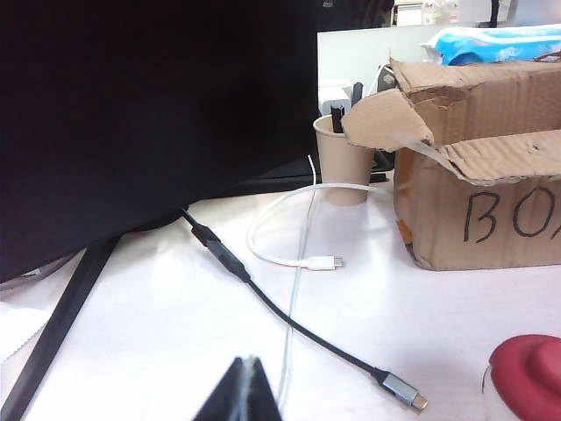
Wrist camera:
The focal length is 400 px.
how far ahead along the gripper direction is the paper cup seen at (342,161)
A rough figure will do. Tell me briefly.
Roughly 356 mm.
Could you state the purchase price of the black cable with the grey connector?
The purchase price of the cable cannot be determined from the photograph.
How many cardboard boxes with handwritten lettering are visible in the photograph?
There is one cardboard box with handwritten lettering.
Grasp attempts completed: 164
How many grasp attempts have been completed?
164 grasp attempts
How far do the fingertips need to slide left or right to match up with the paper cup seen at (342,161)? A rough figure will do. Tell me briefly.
Roughly 67 mm right for the paper cup seen at (342,161).
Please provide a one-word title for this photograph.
Workspace
